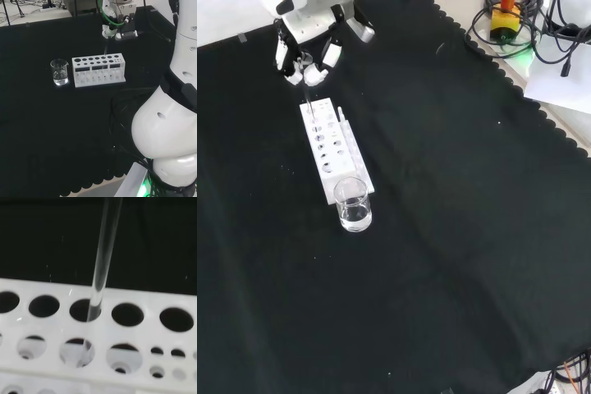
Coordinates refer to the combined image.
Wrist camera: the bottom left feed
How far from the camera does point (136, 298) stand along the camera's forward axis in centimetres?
22.6

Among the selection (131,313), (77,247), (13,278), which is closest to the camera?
(131,313)

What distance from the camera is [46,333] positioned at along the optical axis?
0.207 m

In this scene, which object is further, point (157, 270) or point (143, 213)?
point (143, 213)

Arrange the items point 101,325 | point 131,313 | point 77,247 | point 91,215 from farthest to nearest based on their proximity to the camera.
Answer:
1. point 91,215
2. point 77,247
3. point 131,313
4. point 101,325

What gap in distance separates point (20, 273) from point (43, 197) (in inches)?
5.73

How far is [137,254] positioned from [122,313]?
88 mm

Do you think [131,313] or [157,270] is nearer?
[131,313]

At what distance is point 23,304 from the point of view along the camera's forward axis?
0.730ft

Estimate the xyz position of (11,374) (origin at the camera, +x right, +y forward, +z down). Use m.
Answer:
(-0.074, 0.278, 0.068)

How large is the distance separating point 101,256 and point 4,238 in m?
0.254

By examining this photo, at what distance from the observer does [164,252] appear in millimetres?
384

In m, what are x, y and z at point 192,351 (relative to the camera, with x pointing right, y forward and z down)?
(0.056, 0.201, 0.033)

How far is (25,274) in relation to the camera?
1.184ft

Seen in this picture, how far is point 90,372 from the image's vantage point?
7.48 inches

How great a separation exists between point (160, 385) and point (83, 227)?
0.269 m

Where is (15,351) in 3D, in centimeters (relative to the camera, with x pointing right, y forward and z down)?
(-5.1, 19.9, 3.4)

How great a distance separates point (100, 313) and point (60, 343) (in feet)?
0.115

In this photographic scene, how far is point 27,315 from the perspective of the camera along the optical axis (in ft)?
0.709

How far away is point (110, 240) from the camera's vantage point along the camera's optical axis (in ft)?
0.562

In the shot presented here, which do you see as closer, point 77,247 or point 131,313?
point 131,313

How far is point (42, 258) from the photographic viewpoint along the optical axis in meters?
0.376

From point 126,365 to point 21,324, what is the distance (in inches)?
4.44
